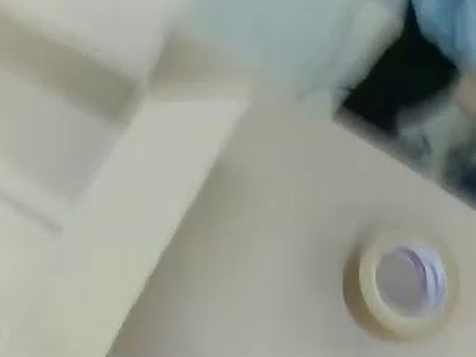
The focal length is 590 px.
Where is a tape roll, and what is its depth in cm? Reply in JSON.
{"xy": [399, 283], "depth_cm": 61.5}
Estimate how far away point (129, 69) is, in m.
0.507
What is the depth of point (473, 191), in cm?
145.2
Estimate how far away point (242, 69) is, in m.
0.654
